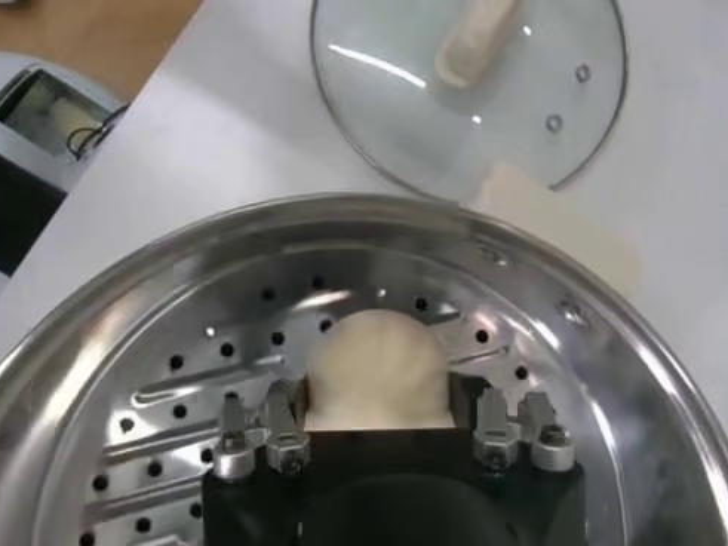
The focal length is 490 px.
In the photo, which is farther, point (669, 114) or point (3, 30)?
point (3, 30)

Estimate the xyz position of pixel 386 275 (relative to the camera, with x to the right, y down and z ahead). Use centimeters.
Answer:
(1.1, 0.1, 24.6)

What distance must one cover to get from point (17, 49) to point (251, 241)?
49.14 inches

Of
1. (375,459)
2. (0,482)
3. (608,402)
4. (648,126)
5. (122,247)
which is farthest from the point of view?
(648,126)

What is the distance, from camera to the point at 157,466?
0.228 meters

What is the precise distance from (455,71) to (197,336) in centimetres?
29.2

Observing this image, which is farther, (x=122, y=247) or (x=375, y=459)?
(x=122, y=247)

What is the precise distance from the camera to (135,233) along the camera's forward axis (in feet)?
1.246

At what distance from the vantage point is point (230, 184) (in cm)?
39.3

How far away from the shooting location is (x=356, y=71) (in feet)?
1.371

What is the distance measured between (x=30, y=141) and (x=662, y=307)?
1102mm

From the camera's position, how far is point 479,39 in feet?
1.172

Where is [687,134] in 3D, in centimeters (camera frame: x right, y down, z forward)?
(29.8, -12.7, 44.6)

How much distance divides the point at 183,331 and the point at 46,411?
6.2 cm

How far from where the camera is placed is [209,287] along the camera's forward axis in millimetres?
230

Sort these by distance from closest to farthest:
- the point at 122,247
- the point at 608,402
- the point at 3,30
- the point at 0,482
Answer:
the point at 0,482 < the point at 608,402 < the point at 122,247 < the point at 3,30

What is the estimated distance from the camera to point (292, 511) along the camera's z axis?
0.135 m

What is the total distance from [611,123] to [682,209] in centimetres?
10.1

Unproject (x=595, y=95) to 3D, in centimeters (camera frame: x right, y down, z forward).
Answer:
(20.8, -15.9, 43.8)

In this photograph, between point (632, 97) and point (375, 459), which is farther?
point (632, 97)

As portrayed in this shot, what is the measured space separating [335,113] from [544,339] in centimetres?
26.8

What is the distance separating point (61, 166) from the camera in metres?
0.887

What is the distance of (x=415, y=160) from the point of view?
1.363ft
